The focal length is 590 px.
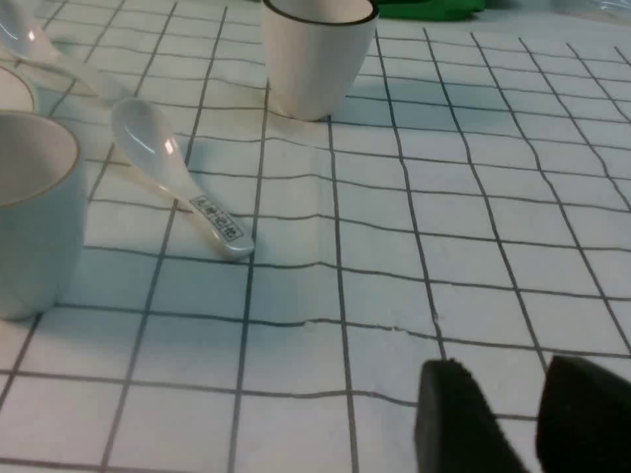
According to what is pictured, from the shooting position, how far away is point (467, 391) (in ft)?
0.306

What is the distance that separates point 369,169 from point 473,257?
94mm

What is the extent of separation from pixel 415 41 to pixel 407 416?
0.406 m

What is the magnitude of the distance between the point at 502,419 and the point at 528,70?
37.9 cm

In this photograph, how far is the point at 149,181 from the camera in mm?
357

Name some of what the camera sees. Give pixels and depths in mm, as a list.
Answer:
- spoon (26, 39): 471 mm

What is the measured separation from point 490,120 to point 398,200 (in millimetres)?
142

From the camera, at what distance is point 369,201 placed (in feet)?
1.212

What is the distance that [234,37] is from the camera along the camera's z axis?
20.57 inches

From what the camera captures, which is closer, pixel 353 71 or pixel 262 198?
pixel 262 198

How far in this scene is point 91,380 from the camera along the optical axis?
25.0cm

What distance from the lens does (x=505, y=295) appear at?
32.3 centimetres

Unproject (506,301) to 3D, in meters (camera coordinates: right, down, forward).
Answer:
(0.101, 0.034, 0.320)

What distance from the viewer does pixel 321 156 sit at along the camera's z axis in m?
0.401

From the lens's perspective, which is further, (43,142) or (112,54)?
(112,54)

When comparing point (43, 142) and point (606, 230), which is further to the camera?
point (606, 230)

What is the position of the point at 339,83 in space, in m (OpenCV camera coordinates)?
(0.016, -0.104, 0.409)

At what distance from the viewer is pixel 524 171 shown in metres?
0.417
